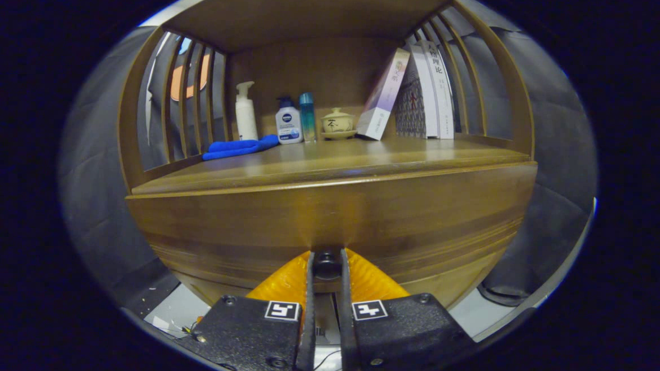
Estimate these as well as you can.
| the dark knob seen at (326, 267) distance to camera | 4.9in. |
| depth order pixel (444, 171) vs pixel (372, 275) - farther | Pixel (444, 171). |
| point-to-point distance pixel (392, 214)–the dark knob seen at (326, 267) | 2.7in. |
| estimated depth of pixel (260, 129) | 17.9in. |
